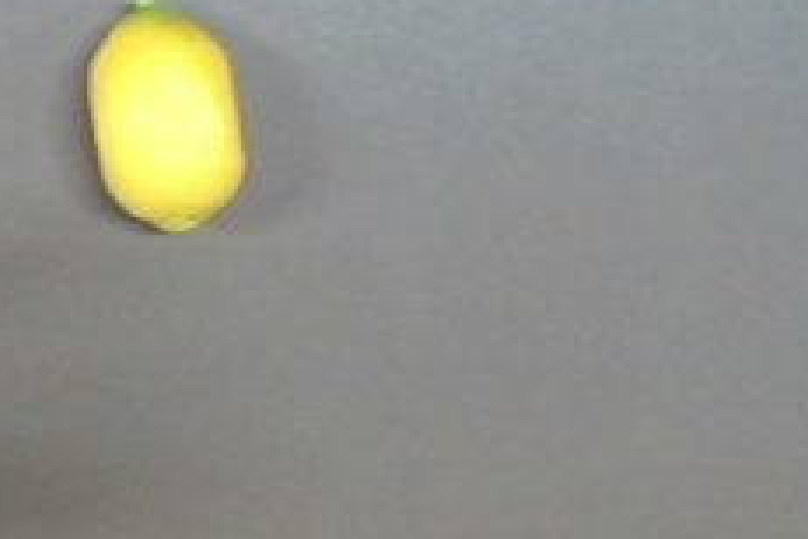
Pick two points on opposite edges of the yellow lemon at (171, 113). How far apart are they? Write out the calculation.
Physical span ≈ 5.5 cm
Opposite edges: (95, 125), (237, 103)
Span in the image = √((237 - 95)² + (125 - 103)²) = 144 px
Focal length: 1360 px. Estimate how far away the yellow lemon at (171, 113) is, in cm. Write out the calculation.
Distance = focal length · physical span / span in the image = 1360 · 5.5 / 144 = 51.9 cm
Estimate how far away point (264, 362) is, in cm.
59.9
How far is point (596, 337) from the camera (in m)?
0.596
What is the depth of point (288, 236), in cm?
58.4
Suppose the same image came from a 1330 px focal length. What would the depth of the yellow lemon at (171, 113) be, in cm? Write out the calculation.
Distance = focal length · physical span / span in the image = 1330 · 5.5 / 144 = 50.8 cm
